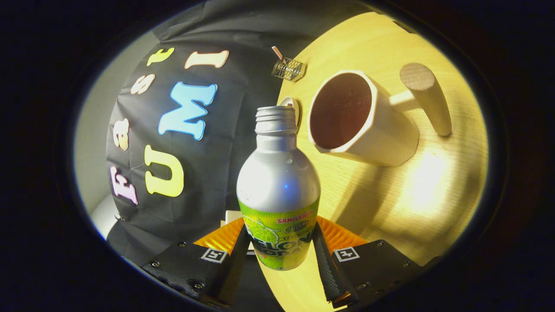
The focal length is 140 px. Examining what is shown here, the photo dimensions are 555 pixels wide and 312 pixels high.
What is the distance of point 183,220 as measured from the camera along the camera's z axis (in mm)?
639

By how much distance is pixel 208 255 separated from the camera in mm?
63

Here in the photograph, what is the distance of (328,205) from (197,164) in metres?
0.659

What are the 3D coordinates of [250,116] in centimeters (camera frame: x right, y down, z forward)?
(-16.3, -27.1, 70.0)

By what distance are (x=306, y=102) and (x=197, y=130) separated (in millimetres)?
556

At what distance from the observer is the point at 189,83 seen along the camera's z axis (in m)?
0.550

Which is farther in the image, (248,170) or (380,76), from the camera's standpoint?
(380,76)

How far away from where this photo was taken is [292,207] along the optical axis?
8.5cm

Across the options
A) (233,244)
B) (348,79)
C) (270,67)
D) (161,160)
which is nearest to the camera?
(233,244)

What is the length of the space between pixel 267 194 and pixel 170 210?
90.0 centimetres

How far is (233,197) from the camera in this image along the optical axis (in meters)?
0.726

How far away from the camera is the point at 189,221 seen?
652mm

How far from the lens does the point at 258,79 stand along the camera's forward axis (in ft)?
2.208

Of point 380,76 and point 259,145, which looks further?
point 380,76

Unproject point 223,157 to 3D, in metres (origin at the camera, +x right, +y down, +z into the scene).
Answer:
(-0.296, -0.022, 0.686)

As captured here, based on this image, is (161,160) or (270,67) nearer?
(161,160)

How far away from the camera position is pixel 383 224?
14.7cm

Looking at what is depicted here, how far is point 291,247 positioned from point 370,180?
0.161 m

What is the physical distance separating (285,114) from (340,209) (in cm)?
22.3

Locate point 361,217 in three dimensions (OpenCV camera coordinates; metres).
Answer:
(0.128, 0.103, 0.186)

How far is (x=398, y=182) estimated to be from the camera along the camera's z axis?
0.141m

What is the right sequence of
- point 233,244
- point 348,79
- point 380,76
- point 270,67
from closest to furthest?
point 233,244, point 348,79, point 380,76, point 270,67

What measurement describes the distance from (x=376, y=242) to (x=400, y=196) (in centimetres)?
11.4
